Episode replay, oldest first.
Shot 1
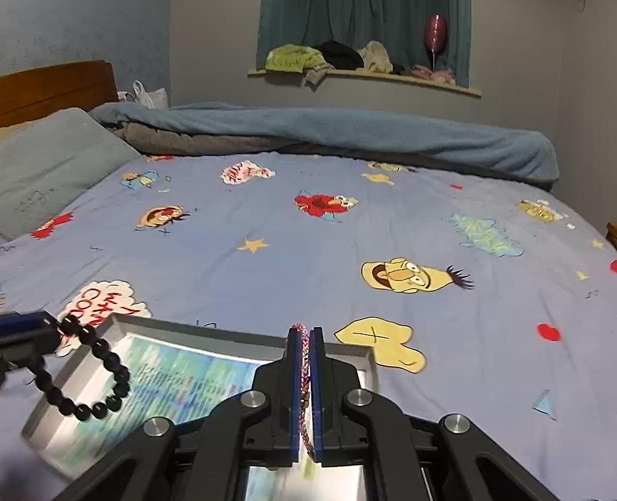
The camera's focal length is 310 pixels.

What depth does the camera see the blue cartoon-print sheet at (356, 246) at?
494 mm

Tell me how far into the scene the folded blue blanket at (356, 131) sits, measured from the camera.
961 mm

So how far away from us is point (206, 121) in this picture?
1018 mm

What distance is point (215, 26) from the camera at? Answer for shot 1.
1722 mm

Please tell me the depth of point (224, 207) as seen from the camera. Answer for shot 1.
636 mm

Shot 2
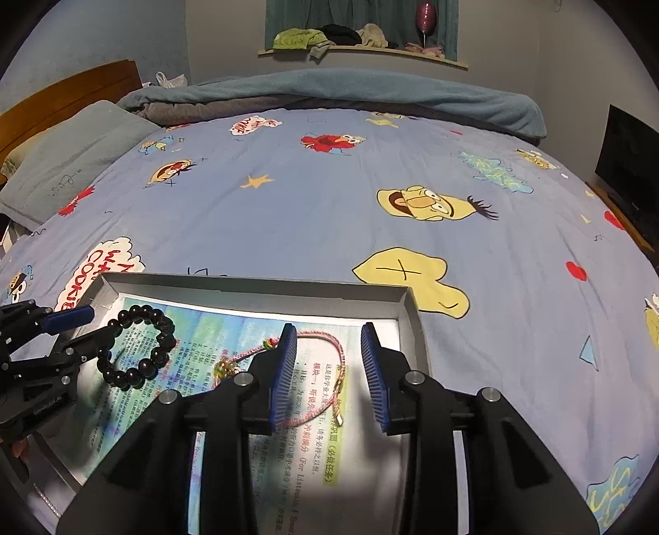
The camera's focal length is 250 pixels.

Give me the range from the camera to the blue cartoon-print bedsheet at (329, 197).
311 mm

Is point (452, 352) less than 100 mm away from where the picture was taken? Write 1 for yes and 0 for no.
0

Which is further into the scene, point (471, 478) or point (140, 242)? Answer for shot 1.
Point (140, 242)

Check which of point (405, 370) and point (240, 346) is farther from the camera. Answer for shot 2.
Point (240, 346)

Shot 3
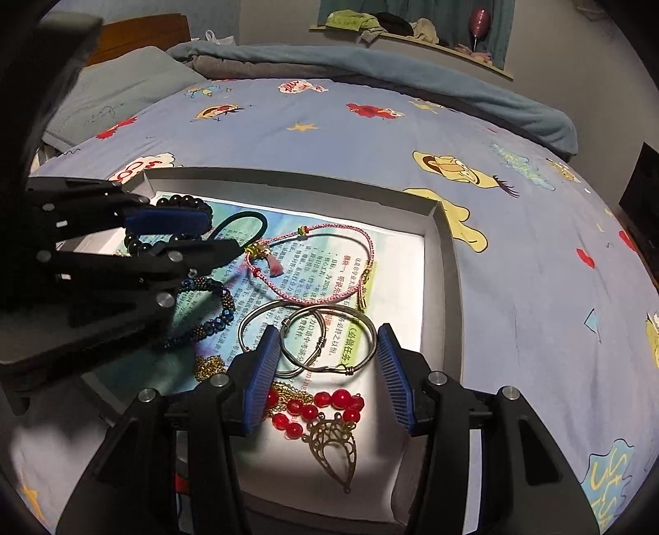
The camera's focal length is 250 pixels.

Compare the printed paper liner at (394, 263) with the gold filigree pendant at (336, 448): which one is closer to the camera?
The gold filigree pendant

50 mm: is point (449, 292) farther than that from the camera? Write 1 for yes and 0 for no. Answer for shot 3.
1

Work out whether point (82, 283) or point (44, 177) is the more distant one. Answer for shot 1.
Point (44, 177)

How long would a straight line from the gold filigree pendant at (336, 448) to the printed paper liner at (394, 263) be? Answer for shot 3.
120 mm

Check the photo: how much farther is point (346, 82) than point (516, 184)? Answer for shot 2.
361 mm

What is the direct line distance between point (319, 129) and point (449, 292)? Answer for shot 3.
345 mm

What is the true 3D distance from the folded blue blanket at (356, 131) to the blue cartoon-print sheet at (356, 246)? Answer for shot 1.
613 mm

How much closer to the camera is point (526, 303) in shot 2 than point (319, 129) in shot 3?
184 mm

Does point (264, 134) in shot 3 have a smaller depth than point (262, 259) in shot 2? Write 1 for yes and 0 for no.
0

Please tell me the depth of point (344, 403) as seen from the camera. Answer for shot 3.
104 mm

